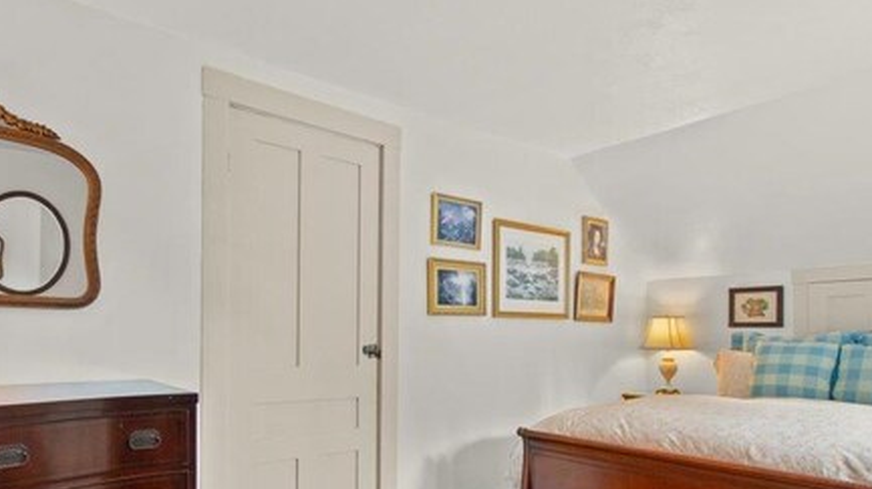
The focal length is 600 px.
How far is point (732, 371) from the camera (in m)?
3.650
